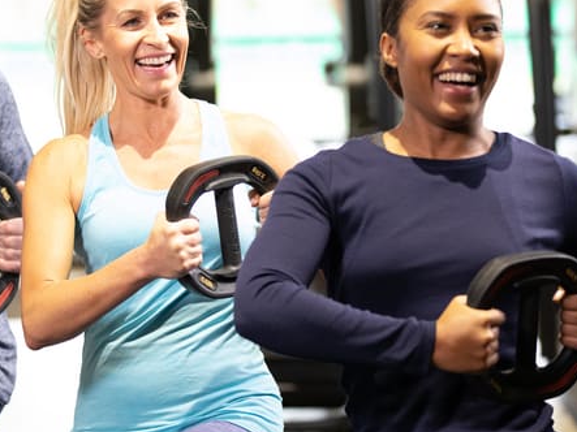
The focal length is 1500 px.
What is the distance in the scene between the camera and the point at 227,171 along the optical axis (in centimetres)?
224

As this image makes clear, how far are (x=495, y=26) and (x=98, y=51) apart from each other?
0.76m

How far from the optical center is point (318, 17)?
448 inches

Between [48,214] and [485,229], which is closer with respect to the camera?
[485,229]

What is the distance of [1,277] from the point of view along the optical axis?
8.36 feet

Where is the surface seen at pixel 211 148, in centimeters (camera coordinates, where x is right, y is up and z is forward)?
(-12, 11, 242)

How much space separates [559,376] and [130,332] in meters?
0.70

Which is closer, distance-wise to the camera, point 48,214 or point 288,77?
point 48,214

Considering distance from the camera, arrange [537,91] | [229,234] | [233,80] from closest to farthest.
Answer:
[229,234] < [537,91] < [233,80]

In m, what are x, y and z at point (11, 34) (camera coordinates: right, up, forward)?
(-2.18, 1.43, 11.65)

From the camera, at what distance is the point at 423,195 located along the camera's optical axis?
1983 mm

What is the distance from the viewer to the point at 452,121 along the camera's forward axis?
1.99m

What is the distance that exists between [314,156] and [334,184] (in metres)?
0.05

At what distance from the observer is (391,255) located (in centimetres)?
196

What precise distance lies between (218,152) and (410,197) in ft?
1.69

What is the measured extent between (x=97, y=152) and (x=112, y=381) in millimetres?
372

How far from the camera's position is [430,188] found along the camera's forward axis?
6.52 feet

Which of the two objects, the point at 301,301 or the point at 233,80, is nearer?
the point at 301,301

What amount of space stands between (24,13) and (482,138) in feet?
33.0

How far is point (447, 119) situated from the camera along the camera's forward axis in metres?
1.99

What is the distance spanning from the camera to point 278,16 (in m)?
11.4

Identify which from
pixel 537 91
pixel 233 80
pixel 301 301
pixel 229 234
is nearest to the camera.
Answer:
pixel 301 301

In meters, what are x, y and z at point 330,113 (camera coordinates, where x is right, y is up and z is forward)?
(0.26, 0.64, 9.46)
